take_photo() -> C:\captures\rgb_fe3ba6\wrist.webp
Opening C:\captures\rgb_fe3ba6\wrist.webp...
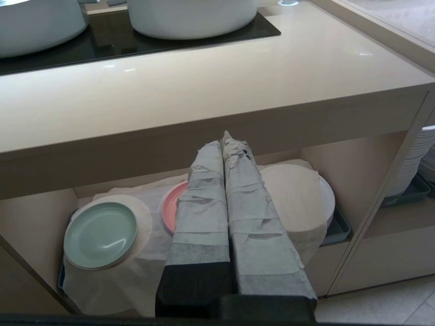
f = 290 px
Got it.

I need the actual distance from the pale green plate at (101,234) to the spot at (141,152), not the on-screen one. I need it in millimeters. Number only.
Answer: 423
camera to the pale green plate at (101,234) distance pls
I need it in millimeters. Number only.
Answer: 746
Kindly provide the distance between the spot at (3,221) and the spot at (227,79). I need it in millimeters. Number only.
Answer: 499
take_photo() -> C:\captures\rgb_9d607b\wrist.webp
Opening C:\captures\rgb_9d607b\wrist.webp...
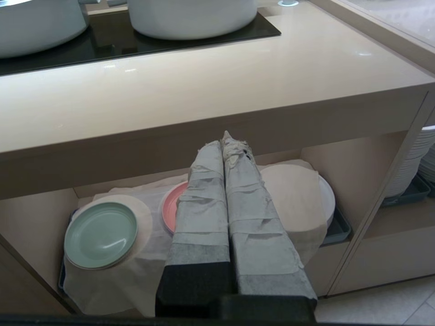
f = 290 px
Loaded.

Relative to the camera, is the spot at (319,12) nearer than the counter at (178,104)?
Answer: no
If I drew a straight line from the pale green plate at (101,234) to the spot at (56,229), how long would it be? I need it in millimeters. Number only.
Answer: 121
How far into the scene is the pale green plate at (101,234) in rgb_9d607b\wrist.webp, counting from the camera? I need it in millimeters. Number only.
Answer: 747
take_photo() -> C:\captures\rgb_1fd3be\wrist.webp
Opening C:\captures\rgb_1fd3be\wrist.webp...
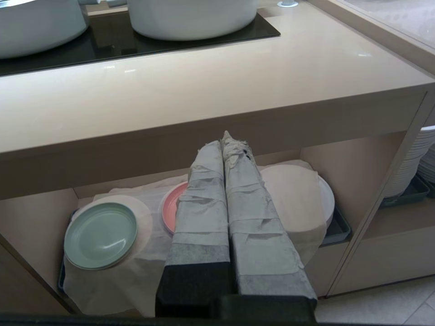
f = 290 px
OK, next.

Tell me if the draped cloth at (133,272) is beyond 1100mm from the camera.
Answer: no
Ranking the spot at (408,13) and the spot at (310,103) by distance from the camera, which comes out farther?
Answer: spot at (408,13)
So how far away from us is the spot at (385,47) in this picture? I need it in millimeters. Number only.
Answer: 574
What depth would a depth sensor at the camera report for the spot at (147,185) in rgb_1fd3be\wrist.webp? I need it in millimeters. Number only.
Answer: 917
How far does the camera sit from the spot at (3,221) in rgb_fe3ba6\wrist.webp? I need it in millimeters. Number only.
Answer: 523
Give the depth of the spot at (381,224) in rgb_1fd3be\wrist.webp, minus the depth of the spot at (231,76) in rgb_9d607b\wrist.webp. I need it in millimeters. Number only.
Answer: 354
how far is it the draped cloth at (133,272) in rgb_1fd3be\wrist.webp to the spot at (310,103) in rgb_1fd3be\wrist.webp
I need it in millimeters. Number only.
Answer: 567
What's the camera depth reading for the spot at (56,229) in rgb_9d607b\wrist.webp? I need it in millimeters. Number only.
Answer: 739
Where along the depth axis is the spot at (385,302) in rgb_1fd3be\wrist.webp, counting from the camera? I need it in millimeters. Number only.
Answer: 1088
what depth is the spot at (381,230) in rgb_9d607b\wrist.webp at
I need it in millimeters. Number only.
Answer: 848
